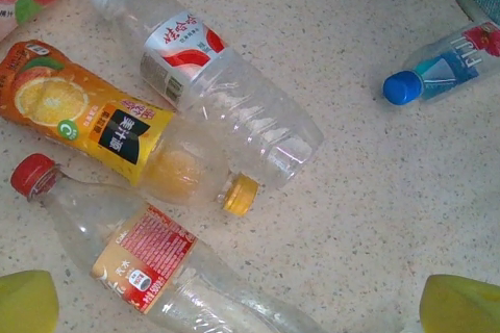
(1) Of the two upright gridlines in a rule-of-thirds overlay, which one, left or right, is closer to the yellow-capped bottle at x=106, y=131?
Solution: left
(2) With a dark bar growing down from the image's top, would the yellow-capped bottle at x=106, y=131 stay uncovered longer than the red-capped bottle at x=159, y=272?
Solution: no
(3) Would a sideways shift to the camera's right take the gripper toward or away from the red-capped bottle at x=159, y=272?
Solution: away from
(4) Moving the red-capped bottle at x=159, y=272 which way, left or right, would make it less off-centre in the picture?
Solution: right
